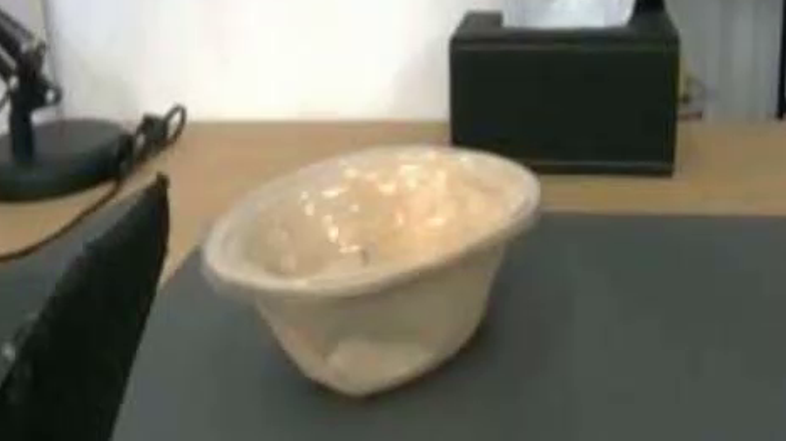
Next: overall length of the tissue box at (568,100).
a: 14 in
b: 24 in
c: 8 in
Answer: c
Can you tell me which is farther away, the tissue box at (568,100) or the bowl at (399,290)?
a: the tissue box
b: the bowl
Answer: a
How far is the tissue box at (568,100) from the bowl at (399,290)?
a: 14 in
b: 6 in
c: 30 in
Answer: a
